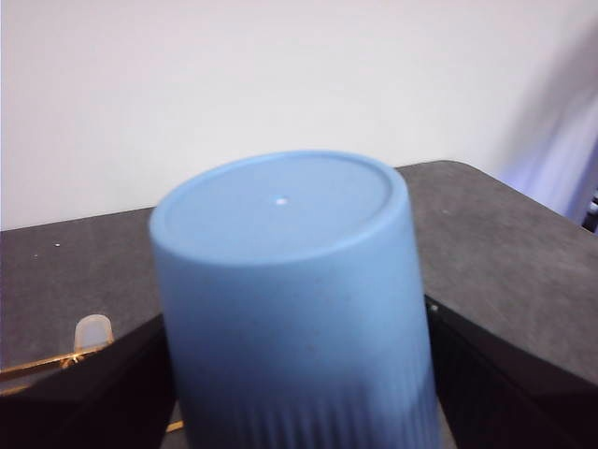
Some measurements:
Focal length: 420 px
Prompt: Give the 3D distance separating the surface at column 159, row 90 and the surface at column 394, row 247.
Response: Roughly 54.9 cm in a straight line.

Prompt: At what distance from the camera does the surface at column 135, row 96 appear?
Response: About 55.0 cm from the camera.

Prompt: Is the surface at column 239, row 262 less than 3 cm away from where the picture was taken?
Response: no

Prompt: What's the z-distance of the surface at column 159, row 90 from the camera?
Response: The depth is 55.8 cm.

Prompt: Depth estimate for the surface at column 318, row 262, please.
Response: 7.5 cm from the camera.

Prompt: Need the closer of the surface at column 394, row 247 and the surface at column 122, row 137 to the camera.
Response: The surface at column 394, row 247 sits closer.

